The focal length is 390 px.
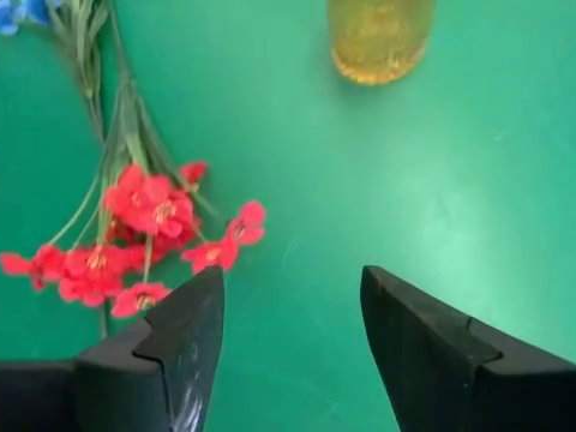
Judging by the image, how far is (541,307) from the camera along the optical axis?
0.216 metres

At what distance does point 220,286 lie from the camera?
94mm

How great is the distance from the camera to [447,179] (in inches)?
9.70

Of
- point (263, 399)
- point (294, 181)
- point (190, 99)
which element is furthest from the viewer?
point (190, 99)

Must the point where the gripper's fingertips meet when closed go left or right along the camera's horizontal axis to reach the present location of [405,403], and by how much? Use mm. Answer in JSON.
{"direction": "right", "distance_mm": 22}

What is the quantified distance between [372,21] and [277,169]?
0.350 ft

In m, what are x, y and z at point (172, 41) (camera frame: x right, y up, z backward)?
(-0.097, 0.146, -0.318)

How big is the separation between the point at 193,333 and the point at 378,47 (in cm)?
21.4

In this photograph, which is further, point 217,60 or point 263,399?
point 217,60

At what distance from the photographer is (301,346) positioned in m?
0.234

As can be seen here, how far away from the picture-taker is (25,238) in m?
0.293

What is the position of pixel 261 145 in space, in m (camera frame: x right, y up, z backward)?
(-0.020, 0.050, -0.277)

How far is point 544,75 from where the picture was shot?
0.253m

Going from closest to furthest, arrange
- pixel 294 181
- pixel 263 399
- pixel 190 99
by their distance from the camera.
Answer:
pixel 263 399, pixel 294 181, pixel 190 99

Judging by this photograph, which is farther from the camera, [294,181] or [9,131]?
[9,131]

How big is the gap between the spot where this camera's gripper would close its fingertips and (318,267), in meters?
0.138

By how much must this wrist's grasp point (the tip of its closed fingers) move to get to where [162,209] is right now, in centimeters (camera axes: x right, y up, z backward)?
(-7.3, 2.3, -10.6)

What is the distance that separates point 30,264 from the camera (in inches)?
9.10

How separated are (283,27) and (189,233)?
175mm

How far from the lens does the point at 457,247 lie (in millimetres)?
234

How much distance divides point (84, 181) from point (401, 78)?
9.82 inches

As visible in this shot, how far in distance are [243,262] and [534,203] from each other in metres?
0.177

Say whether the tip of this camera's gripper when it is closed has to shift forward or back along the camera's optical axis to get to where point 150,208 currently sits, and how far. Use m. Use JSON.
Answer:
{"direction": "forward", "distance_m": 0.107}

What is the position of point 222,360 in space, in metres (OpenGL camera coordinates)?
(-0.041, -0.091, -0.241)

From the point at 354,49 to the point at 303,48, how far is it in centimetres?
6.5

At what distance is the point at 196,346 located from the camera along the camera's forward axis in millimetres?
74

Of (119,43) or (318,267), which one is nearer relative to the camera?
(318,267)
